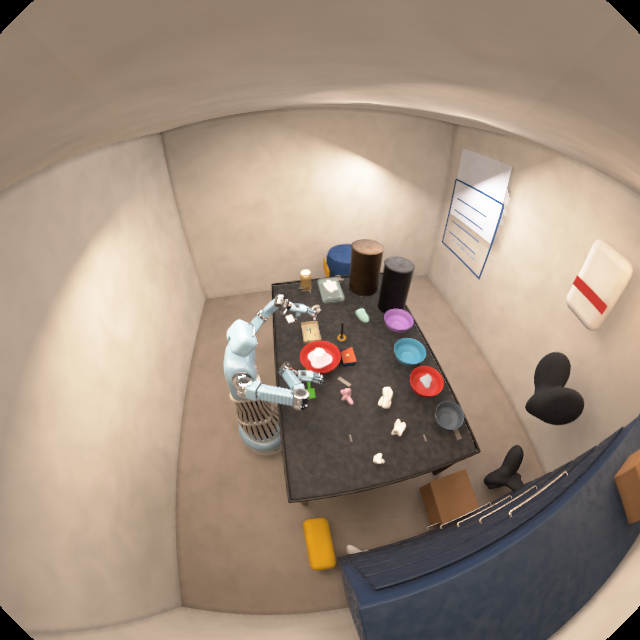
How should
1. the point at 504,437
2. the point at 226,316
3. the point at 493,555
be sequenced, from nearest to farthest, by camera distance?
the point at 493,555, the point at 504,437, the point at 226,316

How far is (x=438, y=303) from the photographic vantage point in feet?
11.933

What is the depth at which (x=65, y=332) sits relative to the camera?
96.5cm

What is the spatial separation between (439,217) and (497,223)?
4.270ft

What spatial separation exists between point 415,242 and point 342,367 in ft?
8.859

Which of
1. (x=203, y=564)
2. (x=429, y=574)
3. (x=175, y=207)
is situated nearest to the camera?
(x=429, y=574)

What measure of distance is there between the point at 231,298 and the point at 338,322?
7.120 ft

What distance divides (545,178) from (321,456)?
2970 millimetres

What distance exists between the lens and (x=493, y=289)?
2.595 meters

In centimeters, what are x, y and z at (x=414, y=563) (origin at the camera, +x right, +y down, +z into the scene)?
(38.6, 99.4, 67.1)

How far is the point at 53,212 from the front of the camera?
81.3 centimetres

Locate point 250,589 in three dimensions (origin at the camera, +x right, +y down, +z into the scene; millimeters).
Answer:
(-555, 2153, 1201)

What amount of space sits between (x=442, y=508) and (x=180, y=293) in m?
3.471

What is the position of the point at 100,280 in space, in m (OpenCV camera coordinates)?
(-1.534, -0.276, 1.337)

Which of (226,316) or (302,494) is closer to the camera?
(302,494)

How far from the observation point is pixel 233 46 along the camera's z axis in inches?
10.01

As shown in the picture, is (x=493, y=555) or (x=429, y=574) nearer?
(x=493, y=555)

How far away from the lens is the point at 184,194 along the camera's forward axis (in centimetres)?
264.3

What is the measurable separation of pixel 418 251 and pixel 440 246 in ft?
1.223

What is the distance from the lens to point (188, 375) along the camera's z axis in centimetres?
276.5

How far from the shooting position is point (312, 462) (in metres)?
1.404

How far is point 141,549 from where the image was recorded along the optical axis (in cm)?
98.7

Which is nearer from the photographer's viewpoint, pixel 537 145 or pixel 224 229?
pixel 537 145
